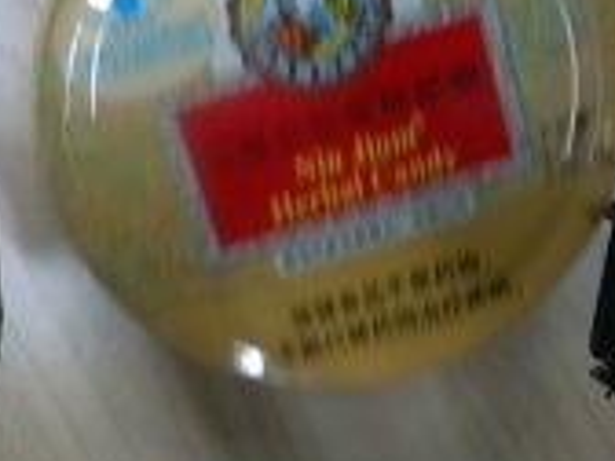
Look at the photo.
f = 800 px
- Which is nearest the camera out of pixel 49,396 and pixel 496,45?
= pixel 496,45
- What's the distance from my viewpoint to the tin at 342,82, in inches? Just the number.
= 3.6
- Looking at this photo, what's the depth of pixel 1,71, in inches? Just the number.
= 4.2
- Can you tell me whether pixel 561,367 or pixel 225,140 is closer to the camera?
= pixel 225,140
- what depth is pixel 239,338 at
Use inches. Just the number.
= 3.9
